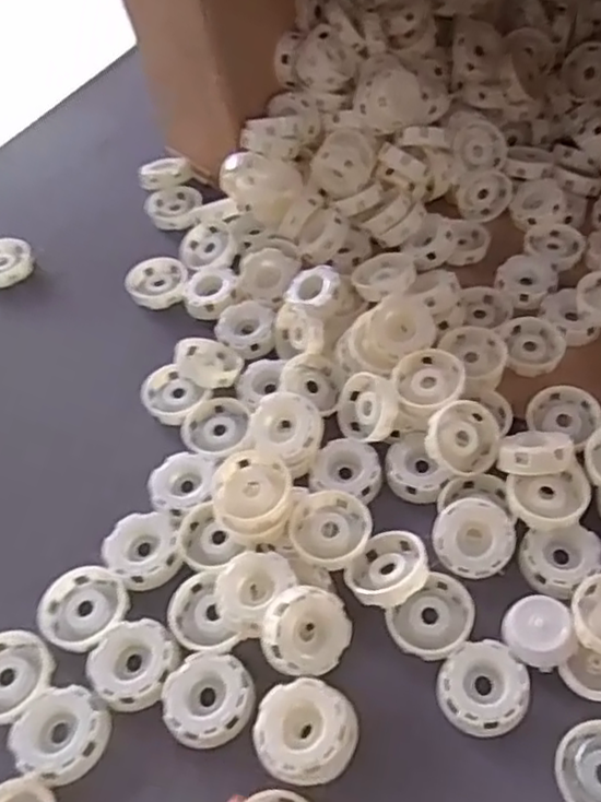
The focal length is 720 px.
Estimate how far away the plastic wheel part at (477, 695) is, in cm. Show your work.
Endpoints: (485, 639), (485, 738)
Real size ≈ 7.3 cm
Size in pixels = 738 − 639 = 99 px
Distance from the camera = focal length × real size ÷ size in pixels = 720 × 7.3 ÷ 99 = 53.1 cm
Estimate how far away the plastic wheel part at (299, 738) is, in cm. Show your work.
Endpoints: (305, 677), (305, 786)
Real size ≈ 7.7 cm
Size in pixels = 786 − 677 = 109 px
Distance from the camera = focal length × real size ÷ size in pixels = 720 × 7.7 ÷ 109 = 50.9 cm
